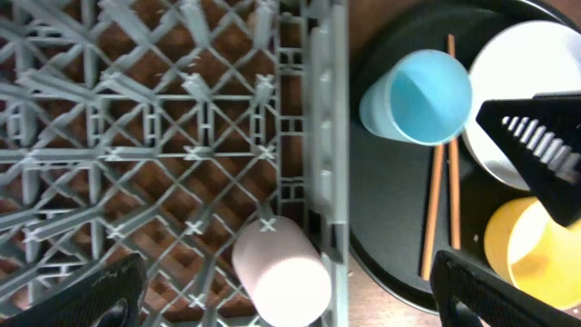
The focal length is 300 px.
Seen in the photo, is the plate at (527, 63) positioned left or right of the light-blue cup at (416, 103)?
right
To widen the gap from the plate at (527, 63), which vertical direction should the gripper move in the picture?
down
